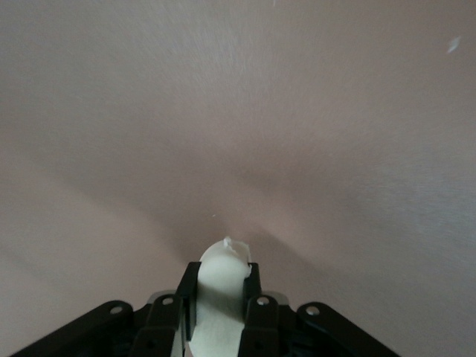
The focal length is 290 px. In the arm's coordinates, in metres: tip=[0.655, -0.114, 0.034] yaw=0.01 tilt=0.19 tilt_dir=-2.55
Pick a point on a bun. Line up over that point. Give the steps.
Bun: pixel (221, 294)
Going straight down, the gripper lands at: (222, 290)
Gap right in the picture: about 0.006 m
Gap up in the picture: about 0.014 m
Picture right, in the arm's axes = (cos(yaw), sin(yaw)) = (cos(0.01), sin(0.01)) = (1.000, 0.010)
Picture up, in the arm's axes = (-sin(yaw), cos(yaw)) = (-0.010, 1.000)
Move = gap right * picture right + gap up * picture up = 0.006 * (1.000, 0.010) + 0.014 * (-0.010, 1.000) = (0.006, 0.014) m
Goal = tip + move = (0.655, -0.114) + (0.006, 0.014) = (0.661, -0.100) m
Distance to move = sqrt(0.006^2 + 0.014^2) = 0.015 m
Lined up already (within 0.02 m)? 0.015 < 0.02, so yes
